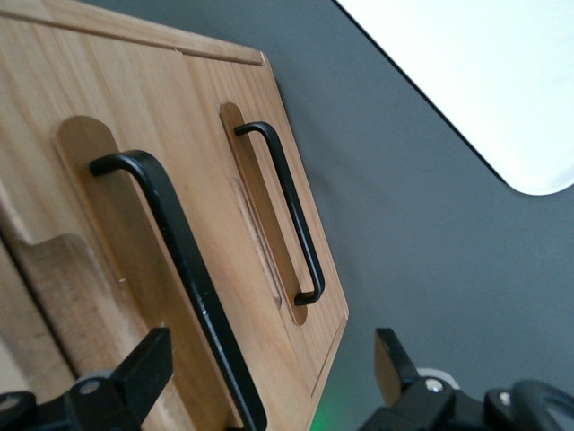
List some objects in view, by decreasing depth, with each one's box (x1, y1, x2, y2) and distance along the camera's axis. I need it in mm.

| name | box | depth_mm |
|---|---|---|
| white panel | [338, 0, 574, 195] | 315 |
| wooden drawer cabinet | [0, 0, 348, 431] | 162 |

